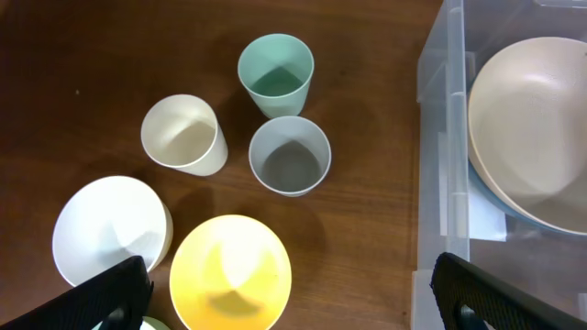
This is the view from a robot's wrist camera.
In a list sorted by increasing x-coordinate, would an object exactly at the image centre come after or before the white bowl near (115,225)?
[1] after [2] before
1

The white bowl near (115,225) never gets reached by a sideways scan starting at the image centre if the scan goes which way, right or left?
[1] left [2] right
2

If the robot turned its wrist camera as little as possible so that the container near (535,258) just slipped out of view, would it turn left or right?
[1] right [2] left
2

